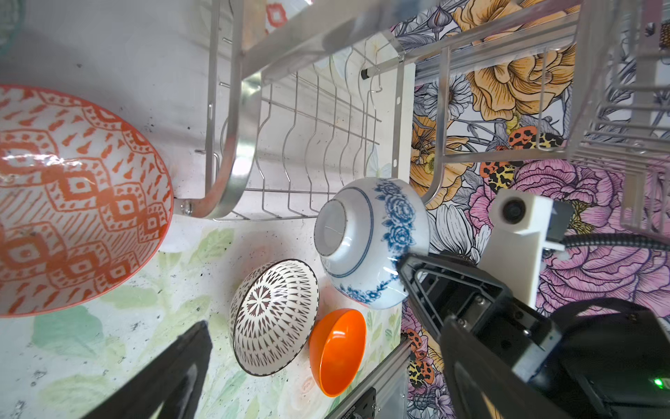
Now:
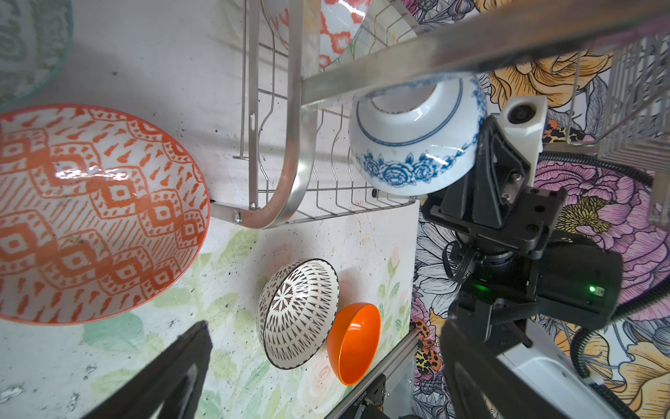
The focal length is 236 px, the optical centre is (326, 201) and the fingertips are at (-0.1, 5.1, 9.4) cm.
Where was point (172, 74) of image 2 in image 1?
[140, 70]
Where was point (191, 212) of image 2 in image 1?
[154, 205]
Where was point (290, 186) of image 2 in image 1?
[230, 167]
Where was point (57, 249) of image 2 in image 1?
[4, 241]
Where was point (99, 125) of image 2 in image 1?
[53, 110]
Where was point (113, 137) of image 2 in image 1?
[71, 125]
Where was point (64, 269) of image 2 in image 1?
[10, 261]
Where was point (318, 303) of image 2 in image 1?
[297, 308]
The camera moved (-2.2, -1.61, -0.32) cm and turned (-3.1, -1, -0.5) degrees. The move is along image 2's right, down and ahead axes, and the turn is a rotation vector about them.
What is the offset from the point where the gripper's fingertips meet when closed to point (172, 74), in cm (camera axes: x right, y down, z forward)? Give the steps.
In image 1: (140, 70)
Lens distortion: small
Without the rotation = (140, 70) rotated by (3.1, 1, 0.5) degrees = (142, 53)
Disparity in x = 142 - 172 = -30 px
Pixels from centre = 142 - 326 = -184 px
Depth = (focal length * move right - pixels from centre * move ahead) / disparity = (236 * (-2.2) - (-184) * (-0.32)) / (-30) = (-519.2 - 58.88) / (-30) = -578.08 / (-30) = 19.3 cm
Right of the camera ~ -12.6 cm
Down from the camera ~ -9.7 cm
From the fingertips = (right, down, depth) - fingertips = (-12.6, -9.7, 19.3) - (-0.1, 5.1, 9.4) = (-12.5, -14.8, 9.9) cm
Would closing now pinch that exact spot? no
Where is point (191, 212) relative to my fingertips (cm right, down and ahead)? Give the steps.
In image 1: (154, 205)
Lens distortion: small
Without the rotation = (154, 205) rotated by (3.1, 1, 0.5) degrees = (160, 191)
Disparity in x = 160 - 191 = -31 px
Pixels from centre = 160 - 326 = -166 px
Depth = (focal length * move right - pixels from centre * move ahead) / disparity = (236 * (-2.2) - (-166) * (-0.32)) / (-31) = (-519.2 - 53.12) / (-31) = -572.32 / (-31) = 18.5 cm
Right of the camera = (x - centre x) * depth / focal length = (191 - 326) * 18.5 / 236 = -10.6 cm
Down from the camera = (y - centre y) * depth / focal length = (212 - 201) * 18.5 / 236 = 0.9 cm
From the fingertips = (right, down, depth) - fingertips = (-10.6, 0.9, 18.5) - (-0.1, 5.1, 9.4) = (-10.5, -4.2, 9.1) cm
Would closing now pinch that exact spot? no
